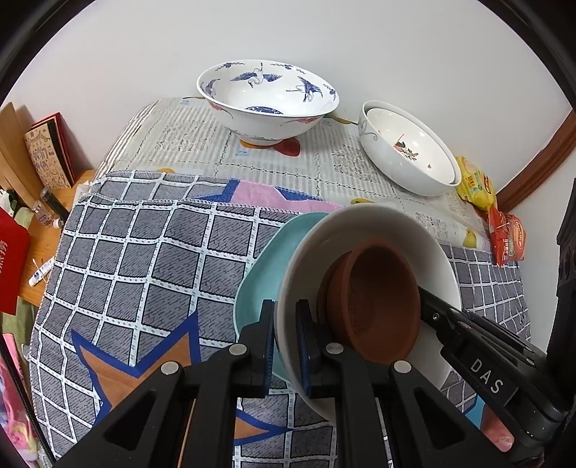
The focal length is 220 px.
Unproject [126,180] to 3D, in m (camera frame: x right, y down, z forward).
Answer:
(-0.189, -0.084, 0.206)

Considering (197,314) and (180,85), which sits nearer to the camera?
(197,314)

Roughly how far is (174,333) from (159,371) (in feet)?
0.333

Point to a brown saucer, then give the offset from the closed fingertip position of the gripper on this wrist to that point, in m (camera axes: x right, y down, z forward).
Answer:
[378,302], offset (0.059, -0.002, -0.002)

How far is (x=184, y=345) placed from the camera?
0.151m

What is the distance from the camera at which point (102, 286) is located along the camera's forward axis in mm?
151

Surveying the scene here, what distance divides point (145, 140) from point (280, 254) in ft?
0.839

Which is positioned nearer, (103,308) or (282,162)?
(103,308)

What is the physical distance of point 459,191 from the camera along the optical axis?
352 mm

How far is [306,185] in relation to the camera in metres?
0.258

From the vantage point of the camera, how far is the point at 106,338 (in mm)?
125

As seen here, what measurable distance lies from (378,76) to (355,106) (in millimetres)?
77

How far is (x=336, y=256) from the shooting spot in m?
0.126

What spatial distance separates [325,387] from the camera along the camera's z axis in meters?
0.065

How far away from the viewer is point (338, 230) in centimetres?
11.9

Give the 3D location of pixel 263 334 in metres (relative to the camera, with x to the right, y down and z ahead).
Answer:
(-0.009, 0.034, 0.086)

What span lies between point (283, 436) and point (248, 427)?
0.102 ft

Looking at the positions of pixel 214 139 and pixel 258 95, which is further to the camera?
pixel 258 95

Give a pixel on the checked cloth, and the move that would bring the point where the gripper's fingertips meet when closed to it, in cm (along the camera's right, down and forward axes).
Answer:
(144, 259), offset (-12.3, -2.7, 3.7)

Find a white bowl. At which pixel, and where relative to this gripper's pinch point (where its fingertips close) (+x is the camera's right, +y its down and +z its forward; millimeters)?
(364, 230), offset (49, -47, -2)
